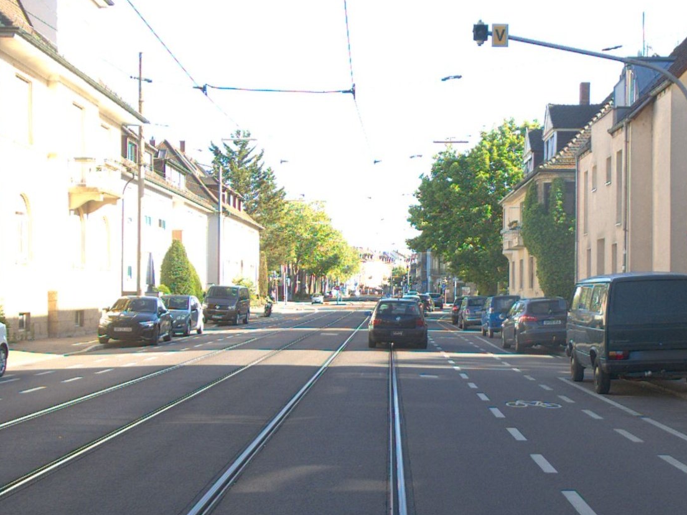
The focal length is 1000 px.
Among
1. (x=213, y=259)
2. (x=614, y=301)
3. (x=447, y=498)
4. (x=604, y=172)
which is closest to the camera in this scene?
(x=447, y=498)

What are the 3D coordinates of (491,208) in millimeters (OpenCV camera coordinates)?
(9400, -3005, 63209)

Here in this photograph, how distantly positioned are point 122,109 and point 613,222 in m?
19.5

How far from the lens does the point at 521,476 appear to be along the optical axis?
8647 millimetres

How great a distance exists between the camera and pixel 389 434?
1136 centimetres

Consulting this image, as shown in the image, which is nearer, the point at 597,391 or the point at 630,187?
the point at 597,391

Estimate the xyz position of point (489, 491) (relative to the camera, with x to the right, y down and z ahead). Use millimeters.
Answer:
(1176, 1803, 8007)

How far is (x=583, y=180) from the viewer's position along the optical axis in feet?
120

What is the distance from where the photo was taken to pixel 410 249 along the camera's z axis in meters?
67.6

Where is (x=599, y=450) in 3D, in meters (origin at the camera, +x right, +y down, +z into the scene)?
(2.65, 1.90, 10.21)

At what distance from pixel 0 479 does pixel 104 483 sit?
89 centimetres

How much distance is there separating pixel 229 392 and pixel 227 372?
4416 mm

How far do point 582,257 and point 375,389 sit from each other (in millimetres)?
21821

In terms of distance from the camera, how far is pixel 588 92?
187 ft

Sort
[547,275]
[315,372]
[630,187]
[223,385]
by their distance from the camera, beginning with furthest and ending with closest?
1. [547,275]
2. [630,187]
3. [315,372]
4. [223,385]

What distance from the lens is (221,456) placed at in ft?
31.9

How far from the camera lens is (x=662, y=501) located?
24.8 feet

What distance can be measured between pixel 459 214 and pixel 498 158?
15.5 feet

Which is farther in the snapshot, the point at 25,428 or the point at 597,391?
the point at 597,391

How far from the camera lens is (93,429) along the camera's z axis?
37.9ft

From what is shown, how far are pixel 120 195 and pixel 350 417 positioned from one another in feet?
103

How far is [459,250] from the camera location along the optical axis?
64.0 metres

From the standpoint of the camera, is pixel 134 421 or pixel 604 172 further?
pixel 604 172
